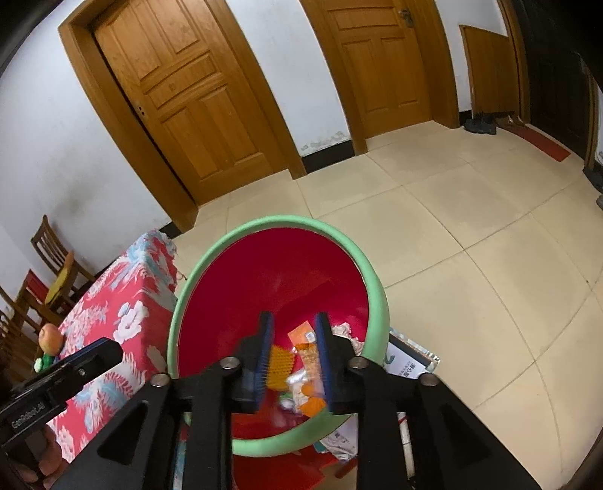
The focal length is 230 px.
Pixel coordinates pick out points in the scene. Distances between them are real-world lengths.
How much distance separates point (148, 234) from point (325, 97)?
122.3 cm

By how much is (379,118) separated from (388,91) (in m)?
0.24

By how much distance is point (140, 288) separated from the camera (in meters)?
0.27

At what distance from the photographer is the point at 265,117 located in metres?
1.32

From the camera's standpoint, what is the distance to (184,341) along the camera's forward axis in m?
0.25

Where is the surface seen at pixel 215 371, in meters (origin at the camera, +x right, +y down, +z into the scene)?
(-0.029, 0.040, 0.072)

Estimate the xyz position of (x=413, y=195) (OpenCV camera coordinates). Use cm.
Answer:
(56.0, -29.9, 98.4)

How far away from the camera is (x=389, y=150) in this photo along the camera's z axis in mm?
1314

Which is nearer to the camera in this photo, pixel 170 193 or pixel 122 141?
pixel 122 141

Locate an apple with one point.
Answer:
(51, 337)

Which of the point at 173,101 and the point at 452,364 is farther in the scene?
the point at 173,101

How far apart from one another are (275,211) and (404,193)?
699 millimetres

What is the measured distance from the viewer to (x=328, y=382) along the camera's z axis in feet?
0.25

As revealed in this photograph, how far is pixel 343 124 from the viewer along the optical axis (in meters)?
1.25

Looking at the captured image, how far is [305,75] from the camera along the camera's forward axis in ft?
3.27

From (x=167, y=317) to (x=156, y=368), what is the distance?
10.8 cm

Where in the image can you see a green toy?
[43,362]

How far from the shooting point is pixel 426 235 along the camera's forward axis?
32.06 inches

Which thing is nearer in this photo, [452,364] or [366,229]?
[452,364]
